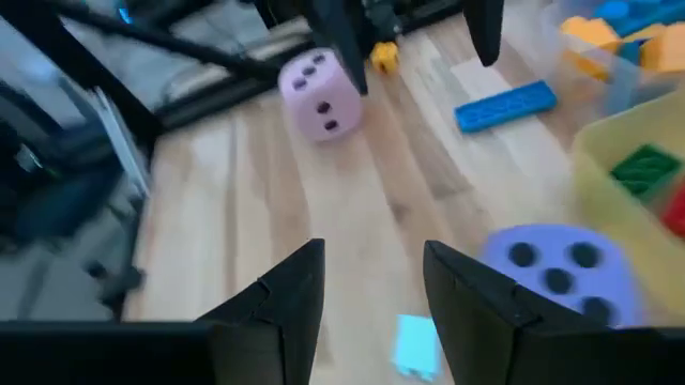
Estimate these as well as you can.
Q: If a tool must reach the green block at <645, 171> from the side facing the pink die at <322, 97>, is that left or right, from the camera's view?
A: left
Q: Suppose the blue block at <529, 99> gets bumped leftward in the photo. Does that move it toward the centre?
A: yes
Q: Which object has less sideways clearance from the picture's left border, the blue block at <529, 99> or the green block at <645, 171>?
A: the blue block
